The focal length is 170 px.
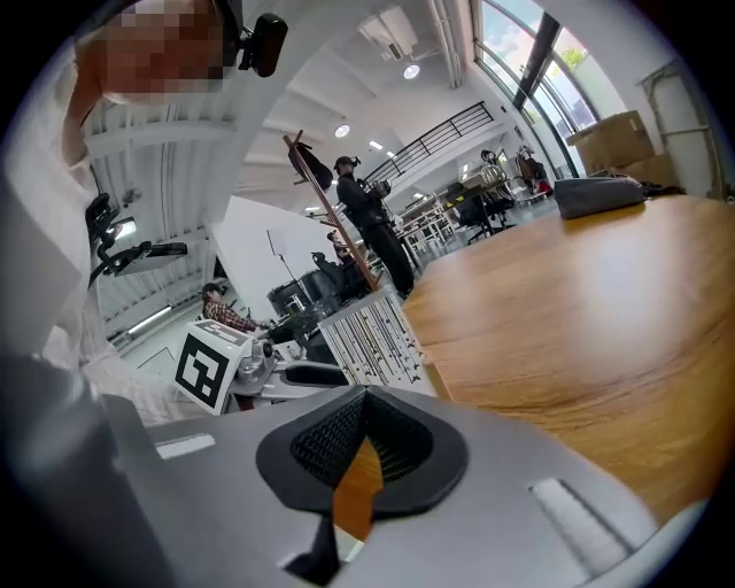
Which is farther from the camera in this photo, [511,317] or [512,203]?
[512,203]

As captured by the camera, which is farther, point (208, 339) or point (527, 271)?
point (527, 271)

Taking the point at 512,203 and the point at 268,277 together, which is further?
the point at 268,277

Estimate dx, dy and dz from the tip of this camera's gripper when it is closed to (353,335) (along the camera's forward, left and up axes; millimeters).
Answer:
(73, 9, 12)

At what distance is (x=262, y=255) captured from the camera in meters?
2.741

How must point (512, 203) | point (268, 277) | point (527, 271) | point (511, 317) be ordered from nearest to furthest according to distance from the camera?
point (511, 317) < point (527, 271) < point (512, 203) < point (268, 277)

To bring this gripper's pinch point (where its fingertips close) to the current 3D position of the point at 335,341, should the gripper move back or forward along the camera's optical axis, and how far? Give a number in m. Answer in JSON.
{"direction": "forward", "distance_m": 0.077}

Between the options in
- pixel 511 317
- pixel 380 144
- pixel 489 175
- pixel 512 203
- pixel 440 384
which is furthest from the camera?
pixel 380 144

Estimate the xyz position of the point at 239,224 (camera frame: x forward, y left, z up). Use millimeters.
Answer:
(2526, 2272, 1279)

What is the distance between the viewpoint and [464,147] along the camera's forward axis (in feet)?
13.862

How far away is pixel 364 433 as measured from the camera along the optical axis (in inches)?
3.56

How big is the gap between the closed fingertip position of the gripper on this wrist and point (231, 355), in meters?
0.110

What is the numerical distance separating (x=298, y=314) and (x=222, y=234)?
2.200 m

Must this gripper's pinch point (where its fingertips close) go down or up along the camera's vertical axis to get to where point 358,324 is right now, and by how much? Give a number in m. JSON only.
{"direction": "up", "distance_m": 0.024}

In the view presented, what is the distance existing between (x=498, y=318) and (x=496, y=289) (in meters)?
0.105

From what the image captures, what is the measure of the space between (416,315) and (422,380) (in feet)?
0.863

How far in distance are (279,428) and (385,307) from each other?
0.137m

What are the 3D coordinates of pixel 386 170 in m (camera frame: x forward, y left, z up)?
(5.493, -0.675, 4.608)

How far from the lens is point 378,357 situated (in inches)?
6.93

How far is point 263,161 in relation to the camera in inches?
145.31

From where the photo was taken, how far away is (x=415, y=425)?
0.202ft

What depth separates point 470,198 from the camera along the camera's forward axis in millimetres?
1467

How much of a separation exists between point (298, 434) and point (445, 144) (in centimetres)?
736.3

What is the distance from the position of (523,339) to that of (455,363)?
0.310 feet

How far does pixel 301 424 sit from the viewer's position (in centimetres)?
5.7

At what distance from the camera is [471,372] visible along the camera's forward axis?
18.3cm

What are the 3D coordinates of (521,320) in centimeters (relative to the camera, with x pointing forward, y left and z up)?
(19.9, -22.0, -3.5)
